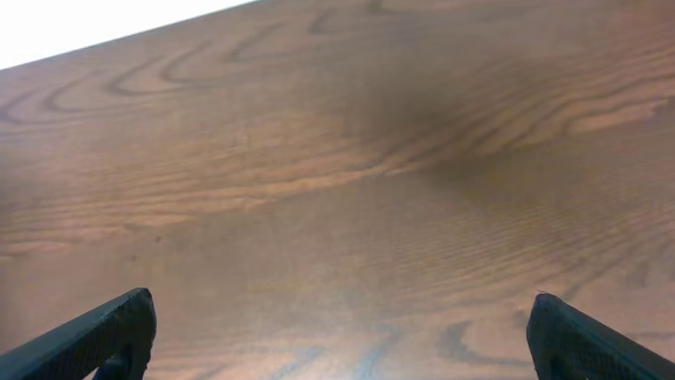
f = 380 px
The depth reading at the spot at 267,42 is 22.4 inches.
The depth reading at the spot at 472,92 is 19.0 inches.
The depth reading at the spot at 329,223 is 18.0 inches.
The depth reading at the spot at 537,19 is 19.8 inches.
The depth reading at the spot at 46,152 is 22.5 inches.
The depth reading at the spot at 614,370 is 2.6 inches.
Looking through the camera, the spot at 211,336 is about 17.2 inches away.
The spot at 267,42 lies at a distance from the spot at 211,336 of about 16.3 inches.
